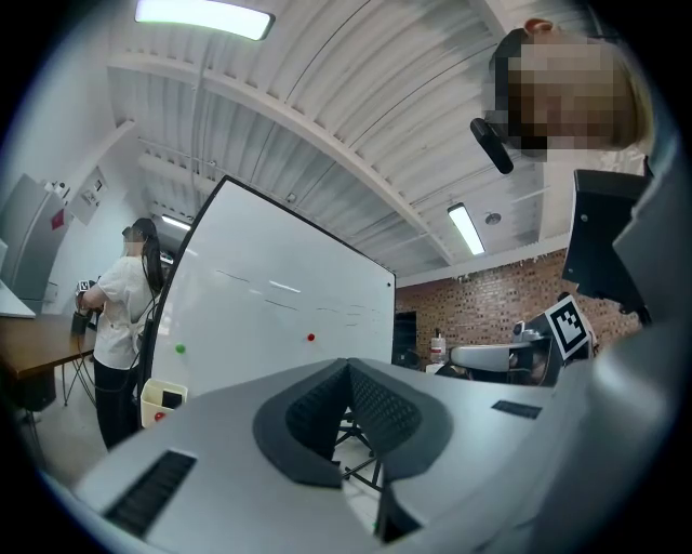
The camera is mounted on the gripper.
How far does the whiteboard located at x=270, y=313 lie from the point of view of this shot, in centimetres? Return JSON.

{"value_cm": 66.9}

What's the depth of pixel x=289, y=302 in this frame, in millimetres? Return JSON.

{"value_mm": 739}

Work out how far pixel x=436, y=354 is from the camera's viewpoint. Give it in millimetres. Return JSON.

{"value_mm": 2898}

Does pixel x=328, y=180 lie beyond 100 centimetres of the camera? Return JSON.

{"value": true}

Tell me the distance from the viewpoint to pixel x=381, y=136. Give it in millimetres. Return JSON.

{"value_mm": 1514}

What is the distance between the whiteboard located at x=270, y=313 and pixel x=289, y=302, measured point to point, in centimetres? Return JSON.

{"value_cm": 10.1}

